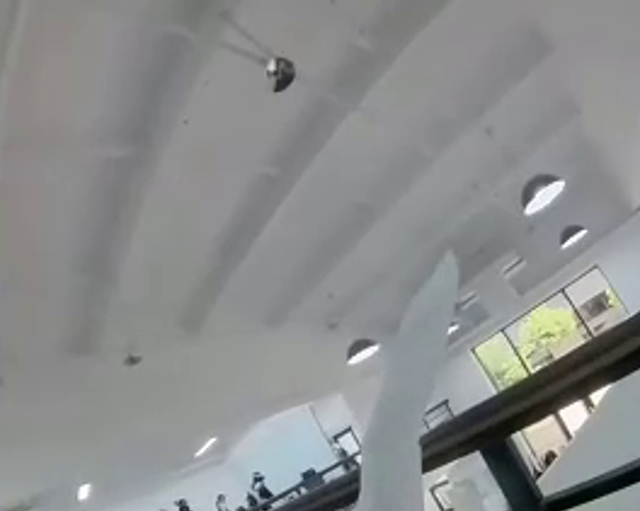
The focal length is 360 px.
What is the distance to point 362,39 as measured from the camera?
2.935 metres

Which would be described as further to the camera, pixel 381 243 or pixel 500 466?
pixel 381 243

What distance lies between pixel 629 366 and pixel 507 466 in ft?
0.931

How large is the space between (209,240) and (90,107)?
172.9cm

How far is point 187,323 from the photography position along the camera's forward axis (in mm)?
4481

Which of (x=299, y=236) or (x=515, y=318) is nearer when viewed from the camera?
(x=299, y=236)

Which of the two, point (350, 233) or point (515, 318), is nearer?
point (350, 233)

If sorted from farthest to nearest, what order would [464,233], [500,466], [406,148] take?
[464,233] → [406,148] → [500,466]

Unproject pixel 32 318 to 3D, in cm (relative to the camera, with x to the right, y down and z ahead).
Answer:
(-286.2, 44.2, 320.3)

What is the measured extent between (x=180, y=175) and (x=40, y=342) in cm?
239.9

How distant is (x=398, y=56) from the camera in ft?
10.242

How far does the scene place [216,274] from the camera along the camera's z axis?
4.180 meters

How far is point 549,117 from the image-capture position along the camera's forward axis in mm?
3996

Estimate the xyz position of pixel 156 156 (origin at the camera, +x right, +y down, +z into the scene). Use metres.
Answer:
(-1.264, -0.813, 2.889)

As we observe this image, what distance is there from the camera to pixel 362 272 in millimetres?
5234

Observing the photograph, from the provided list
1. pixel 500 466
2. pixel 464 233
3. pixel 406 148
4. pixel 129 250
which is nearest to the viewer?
pixel 500 466

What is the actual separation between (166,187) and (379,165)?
2.097 metres

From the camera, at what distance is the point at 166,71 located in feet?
8.082

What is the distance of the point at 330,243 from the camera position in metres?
4.591

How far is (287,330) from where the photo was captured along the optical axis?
213.67 inches

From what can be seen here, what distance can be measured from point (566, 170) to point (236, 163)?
4.354 metres

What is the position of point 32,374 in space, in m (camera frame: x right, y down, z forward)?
(-3.300, 1.112, 3.512)

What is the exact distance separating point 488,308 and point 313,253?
11.219 feet
